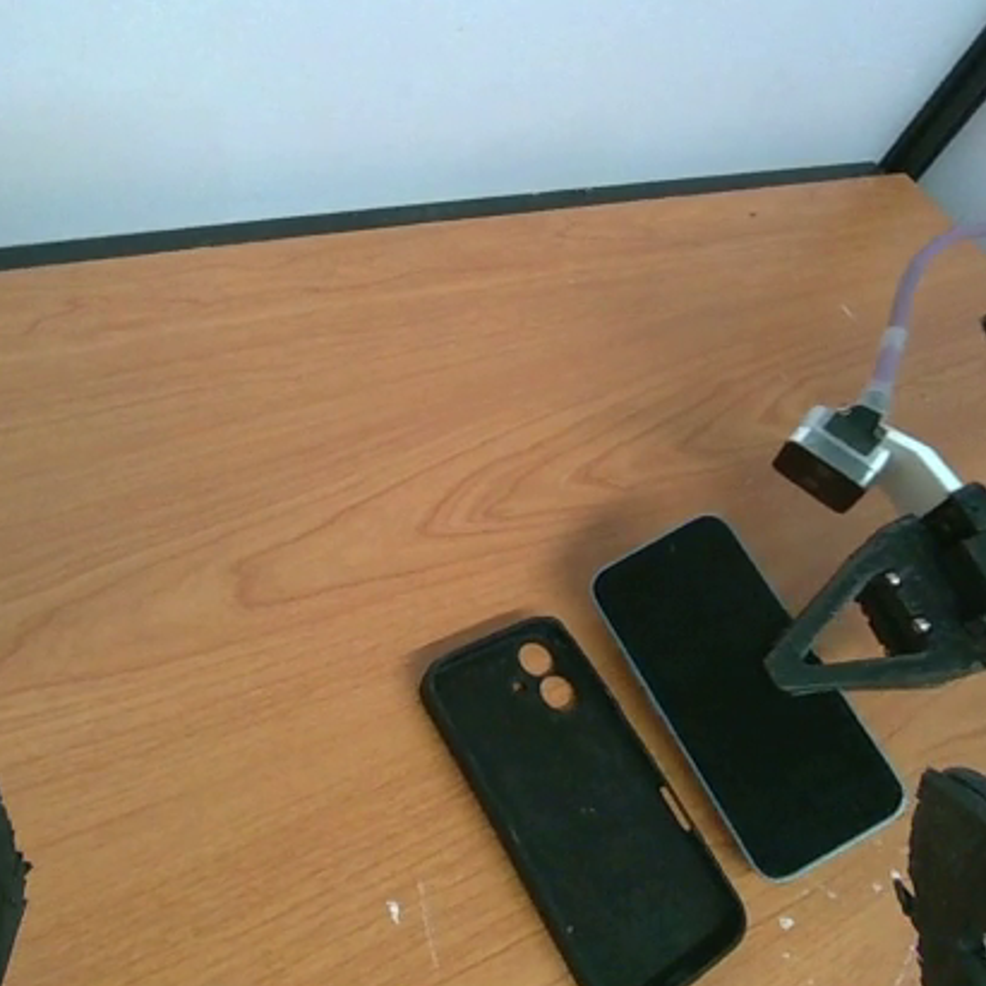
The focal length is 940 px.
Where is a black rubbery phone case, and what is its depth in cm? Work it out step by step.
Pixel: (636, 903)
Endpoints: (487, 638), (683, 985)
Size in the image = sqrt((683 - 487)^2 + (985 - 638)^2) = 399 px
Actual size: about 15.2 cm
Depth = focal length * actual size / size in the image = 940 * 15.2 / 399 = 35.8 cm
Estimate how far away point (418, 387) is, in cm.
48.9
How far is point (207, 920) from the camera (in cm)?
31.8
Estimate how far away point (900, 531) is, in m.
0.39
